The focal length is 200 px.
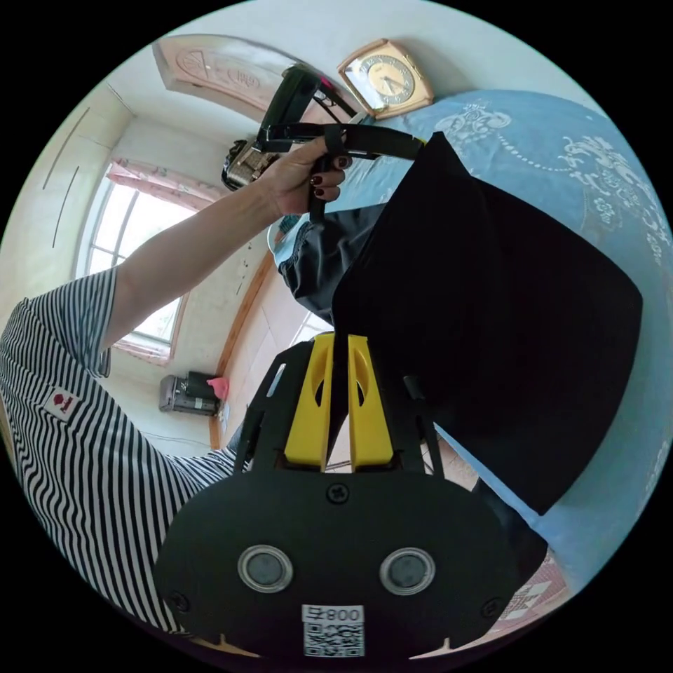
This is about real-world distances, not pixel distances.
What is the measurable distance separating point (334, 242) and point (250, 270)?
154.54 inches

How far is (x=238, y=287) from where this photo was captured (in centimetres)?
397.9

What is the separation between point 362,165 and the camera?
2.604 feet

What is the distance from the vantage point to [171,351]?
3.703m

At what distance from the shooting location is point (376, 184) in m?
0.671

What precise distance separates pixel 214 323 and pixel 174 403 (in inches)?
84.65

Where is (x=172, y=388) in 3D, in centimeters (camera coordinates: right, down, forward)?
(-394.1, 111.7, 357.1)

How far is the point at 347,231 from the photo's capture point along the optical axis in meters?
0.694

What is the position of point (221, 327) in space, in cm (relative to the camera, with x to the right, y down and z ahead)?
(-280.8, -32.1, 419.4)

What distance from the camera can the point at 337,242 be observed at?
713mm

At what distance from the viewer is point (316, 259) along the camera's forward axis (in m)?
0.764

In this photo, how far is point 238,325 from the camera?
4337 millimetres

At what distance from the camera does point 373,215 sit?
62.3 centimetres

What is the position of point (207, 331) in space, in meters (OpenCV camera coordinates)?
(-3.139, -0.237, 4.041)

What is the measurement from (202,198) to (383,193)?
3.991 metres

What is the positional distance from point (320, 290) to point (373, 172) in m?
0.642
